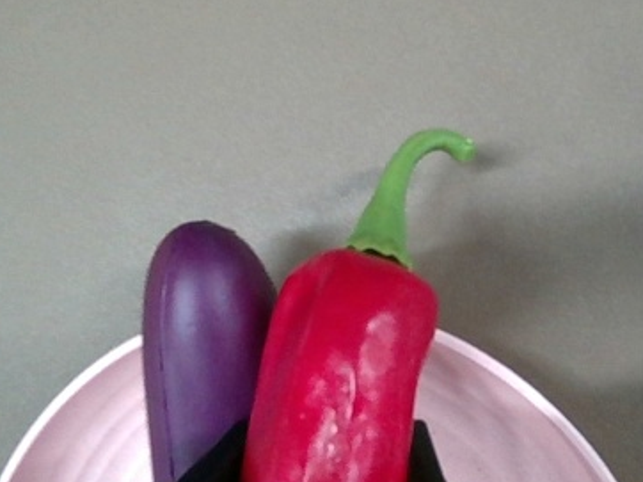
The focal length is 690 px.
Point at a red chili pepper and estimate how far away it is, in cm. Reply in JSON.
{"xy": [329, 431], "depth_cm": 11.8}
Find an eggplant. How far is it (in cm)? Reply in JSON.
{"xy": [201, 342], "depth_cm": 15.2}
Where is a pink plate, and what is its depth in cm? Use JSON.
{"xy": [507, 413], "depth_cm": 18.6}
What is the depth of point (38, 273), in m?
0.23
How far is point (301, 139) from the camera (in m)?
0.22
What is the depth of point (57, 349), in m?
0.23
